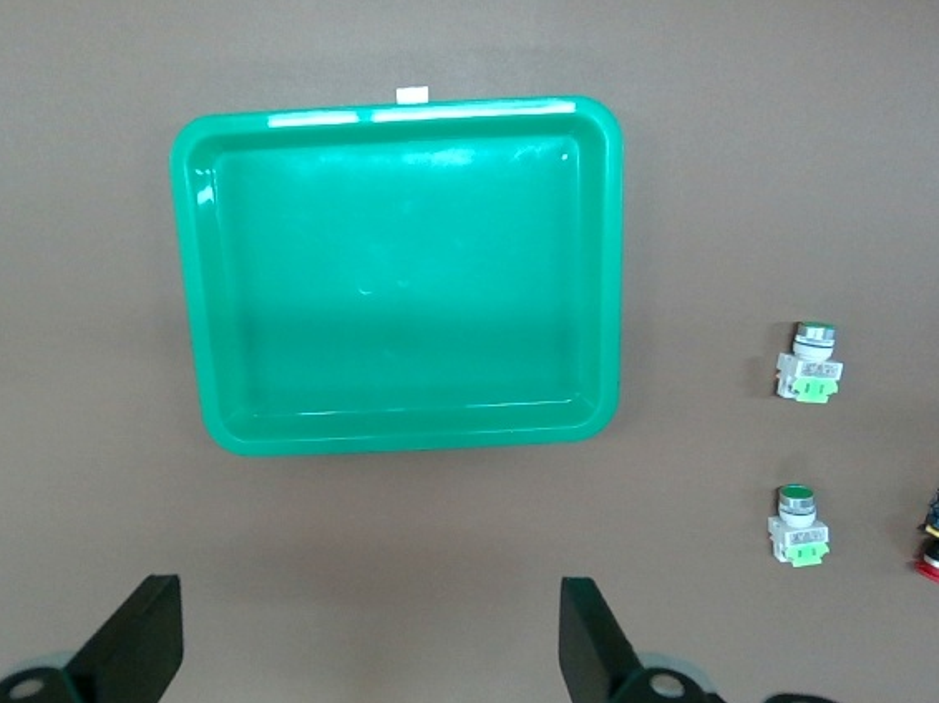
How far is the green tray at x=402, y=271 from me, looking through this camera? 513 mm
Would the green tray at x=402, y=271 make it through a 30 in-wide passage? yep
